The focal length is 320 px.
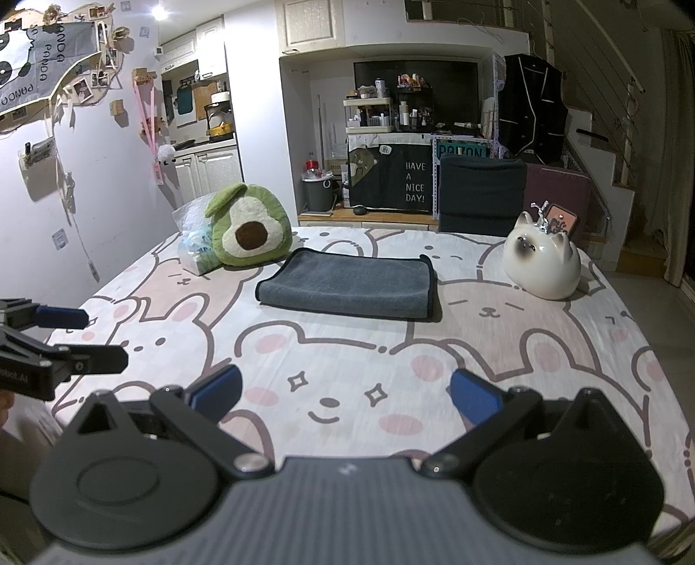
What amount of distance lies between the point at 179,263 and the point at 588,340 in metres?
0.89

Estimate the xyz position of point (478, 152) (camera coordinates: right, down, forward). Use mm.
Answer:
(874, -958, 1889)

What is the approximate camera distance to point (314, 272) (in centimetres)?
61.9

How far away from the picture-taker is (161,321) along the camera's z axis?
21.07 inches

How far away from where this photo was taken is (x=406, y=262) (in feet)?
2.08

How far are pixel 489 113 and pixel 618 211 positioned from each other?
1217mm

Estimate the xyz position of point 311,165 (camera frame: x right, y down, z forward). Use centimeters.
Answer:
(-28.8, -103.4, 241.9)

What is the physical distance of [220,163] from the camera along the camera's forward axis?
7.724ft

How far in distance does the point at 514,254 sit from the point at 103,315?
0.86m

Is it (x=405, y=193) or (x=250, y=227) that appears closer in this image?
(x=250, y=227)

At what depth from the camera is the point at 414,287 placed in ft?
1.79

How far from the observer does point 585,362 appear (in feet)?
1.22

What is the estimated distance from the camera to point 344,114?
235.2 cm

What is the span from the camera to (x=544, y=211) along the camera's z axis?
50.1 cm

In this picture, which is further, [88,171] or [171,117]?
[171,117]

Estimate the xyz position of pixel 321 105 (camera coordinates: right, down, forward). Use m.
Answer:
(-0.213, -1.567, 2.335)

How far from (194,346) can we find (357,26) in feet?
6.95

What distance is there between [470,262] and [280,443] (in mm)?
508

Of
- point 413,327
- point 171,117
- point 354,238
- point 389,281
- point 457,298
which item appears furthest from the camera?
point 171,117

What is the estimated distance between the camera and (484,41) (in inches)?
55.21

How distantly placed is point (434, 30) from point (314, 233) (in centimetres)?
173.4

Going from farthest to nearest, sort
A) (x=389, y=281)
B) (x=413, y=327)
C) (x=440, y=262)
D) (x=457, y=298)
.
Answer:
1. (x=440, y=262)
2. (x=389, y=281)
3. (x=457, y=298)
4. (x=413, y=327)

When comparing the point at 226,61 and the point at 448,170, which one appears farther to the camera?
the point at 226,61
